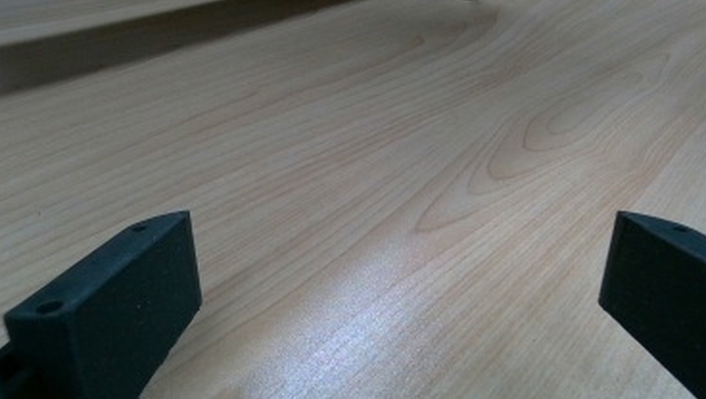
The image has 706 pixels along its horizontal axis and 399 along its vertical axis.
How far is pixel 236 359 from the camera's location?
0.17 meters

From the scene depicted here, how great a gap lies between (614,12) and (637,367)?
521mm

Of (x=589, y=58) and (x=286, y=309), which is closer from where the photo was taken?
(x=286, y=309)

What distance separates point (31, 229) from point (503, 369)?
242 mm

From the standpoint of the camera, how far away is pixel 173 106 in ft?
1.05

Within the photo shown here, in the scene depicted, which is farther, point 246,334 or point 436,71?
point 436,71

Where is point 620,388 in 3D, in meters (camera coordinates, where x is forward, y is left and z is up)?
(0.159, -0.104, -0.073)

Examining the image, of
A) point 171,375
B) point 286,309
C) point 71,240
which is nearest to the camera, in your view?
point 171,375

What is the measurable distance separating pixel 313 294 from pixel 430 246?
6.6cm

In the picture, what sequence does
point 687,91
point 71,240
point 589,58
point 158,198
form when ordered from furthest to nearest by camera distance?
point 589,58 > point 687,91 > point 158,198 > point 71,240

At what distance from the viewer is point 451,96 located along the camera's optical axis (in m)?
0.34

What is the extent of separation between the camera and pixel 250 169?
0.858 feet

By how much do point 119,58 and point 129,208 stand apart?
22.6 centimetres

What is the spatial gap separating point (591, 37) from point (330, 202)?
0.40 metres

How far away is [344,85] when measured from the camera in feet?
1.16

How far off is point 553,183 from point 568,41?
269mm

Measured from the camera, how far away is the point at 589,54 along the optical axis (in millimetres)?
417

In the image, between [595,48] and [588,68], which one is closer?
[588,68]

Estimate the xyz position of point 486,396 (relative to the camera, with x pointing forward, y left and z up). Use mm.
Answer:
(156, -51, -75)

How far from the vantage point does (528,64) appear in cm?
39.5

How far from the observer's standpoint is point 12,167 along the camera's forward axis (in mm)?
260

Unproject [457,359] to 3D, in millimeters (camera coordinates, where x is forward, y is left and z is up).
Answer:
(167, -42, -65)

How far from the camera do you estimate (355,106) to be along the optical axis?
1.071 feet
